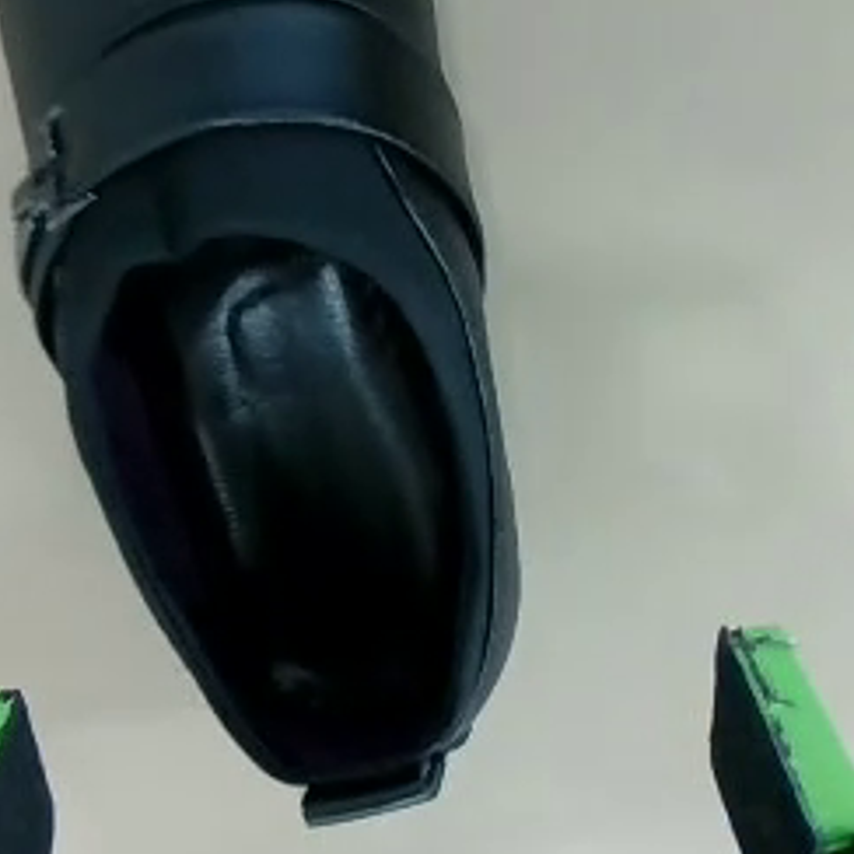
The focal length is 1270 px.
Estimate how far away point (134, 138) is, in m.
0.185
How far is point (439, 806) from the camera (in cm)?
31.4
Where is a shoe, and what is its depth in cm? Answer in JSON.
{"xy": [246, 204], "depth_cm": 17.6}
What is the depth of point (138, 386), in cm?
19.9
